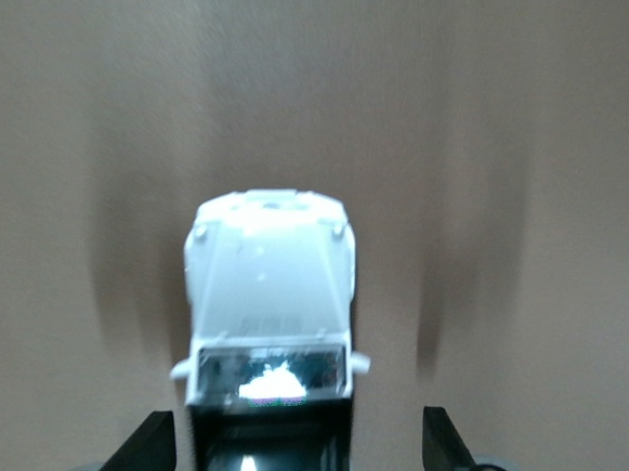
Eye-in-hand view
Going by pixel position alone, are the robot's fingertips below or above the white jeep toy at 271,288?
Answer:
below
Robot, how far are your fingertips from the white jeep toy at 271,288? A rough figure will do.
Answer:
approx 7 centimeters
